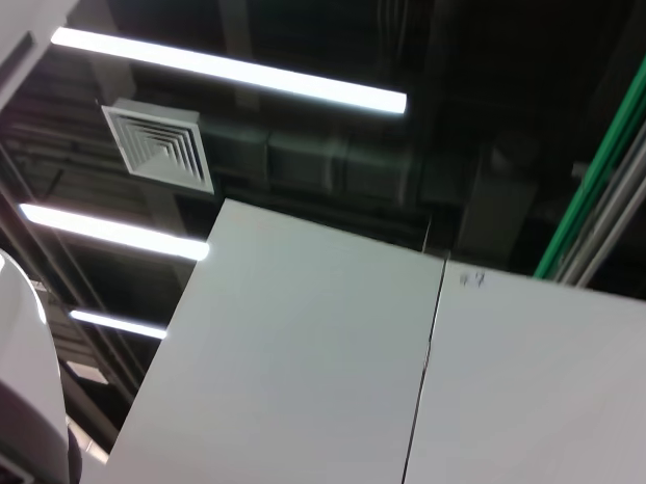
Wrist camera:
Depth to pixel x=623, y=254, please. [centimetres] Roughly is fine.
Approximately 278 centimetres.
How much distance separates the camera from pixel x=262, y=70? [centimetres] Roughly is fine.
Pixel x=262, y=70 sits about 257 centimetres away.
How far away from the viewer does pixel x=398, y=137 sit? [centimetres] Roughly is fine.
Its depth is about 283 centimetres.
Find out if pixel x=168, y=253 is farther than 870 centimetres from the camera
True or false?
False.
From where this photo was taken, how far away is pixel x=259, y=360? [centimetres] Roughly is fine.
Estimated at 91 centimetres.
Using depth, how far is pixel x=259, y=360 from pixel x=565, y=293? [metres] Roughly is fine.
Estimated: 0.49 metres.
